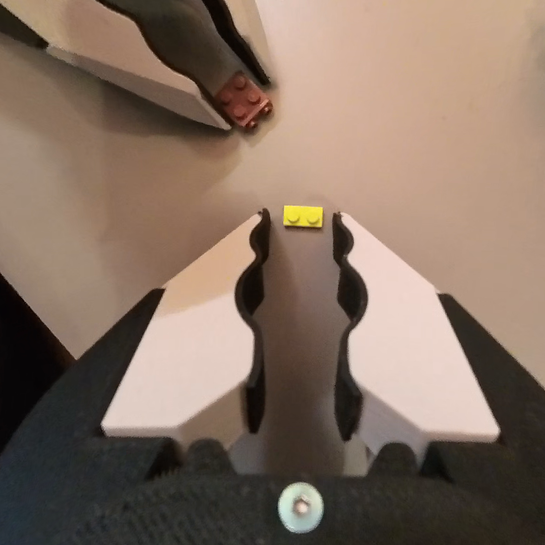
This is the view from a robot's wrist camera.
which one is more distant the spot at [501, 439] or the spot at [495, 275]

The spot at [495, 275]

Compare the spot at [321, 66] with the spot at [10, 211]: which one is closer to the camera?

The spot at [321, 66]

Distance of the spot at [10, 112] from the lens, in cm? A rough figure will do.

17 centimetres

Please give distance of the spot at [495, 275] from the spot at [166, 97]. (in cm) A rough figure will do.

14 centimetres

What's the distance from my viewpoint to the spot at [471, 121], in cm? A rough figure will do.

14 centimetres

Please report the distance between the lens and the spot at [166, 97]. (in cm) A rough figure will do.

13 centimetres

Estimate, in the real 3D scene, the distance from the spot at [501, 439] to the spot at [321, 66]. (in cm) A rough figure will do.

14 centimetres

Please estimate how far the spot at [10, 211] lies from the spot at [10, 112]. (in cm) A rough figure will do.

4 centimetres

